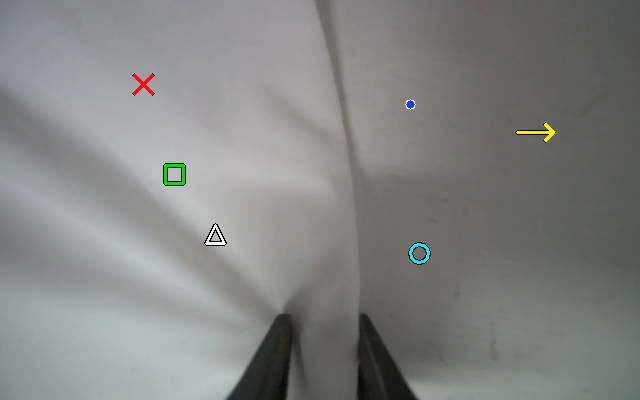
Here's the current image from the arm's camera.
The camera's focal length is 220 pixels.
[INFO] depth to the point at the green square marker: 8.3 centimetres
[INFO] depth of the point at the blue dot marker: 8.7 centimetres
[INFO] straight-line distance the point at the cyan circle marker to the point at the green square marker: 10.0 centimetres
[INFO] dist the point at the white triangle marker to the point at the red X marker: 5.7 centimetres
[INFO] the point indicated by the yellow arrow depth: 8.7 centimetres
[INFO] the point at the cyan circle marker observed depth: 9.2 centimetres
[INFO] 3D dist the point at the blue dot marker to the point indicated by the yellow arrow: 5.7 centimetres
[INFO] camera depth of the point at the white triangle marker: 8.7 centimetres
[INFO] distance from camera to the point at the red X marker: 8.2 centimetres
